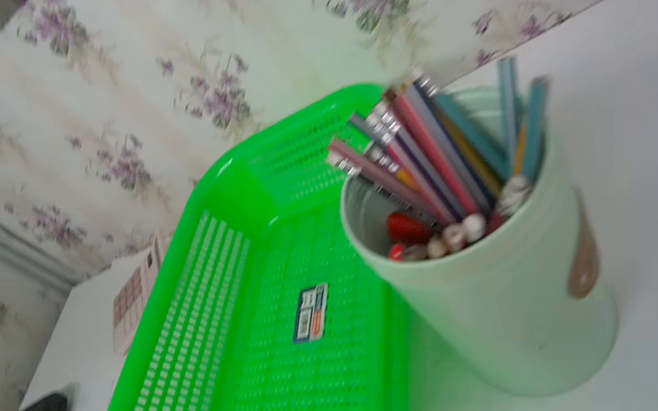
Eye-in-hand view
### Is the distance from the camera to the spot at pixel (570, 43) smaller than the distance from the camera to the spot at pixel (2, 281)?
yes

### Tell me how far into the scene the spot at pixel (189, 359) sits, measured from the camera. Tell me briefly.
40 centimetres, roughly.

### The spot at pixel (278, 119) to the spot at pixel (2, 281), how far? Tell me briefly.
Approximately 59 centimetres.

